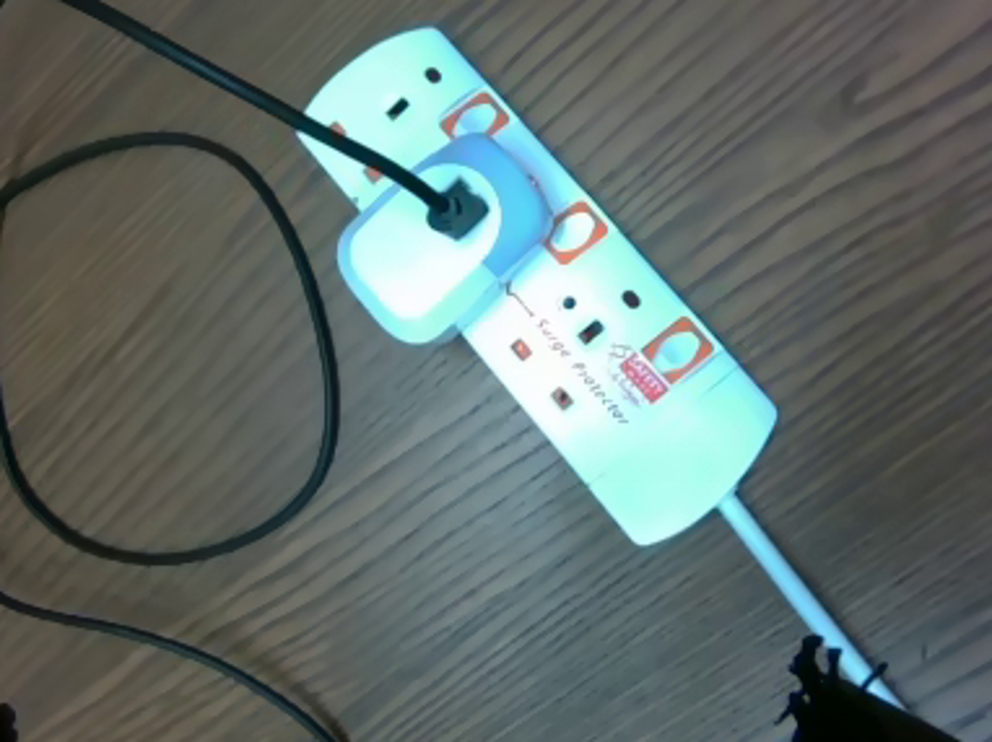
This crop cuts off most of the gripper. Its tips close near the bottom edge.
Question: How far does the power strip near (616, 367) sit to either side of the jaws? Tell me briefly.
Answer: Best guess: 7.5 centimetres to the right.

Question: Moving forward 30 centimetres along where it's aimed, does the hand stay short of the power strip near (616, 367)? True or false?
Answer: False.

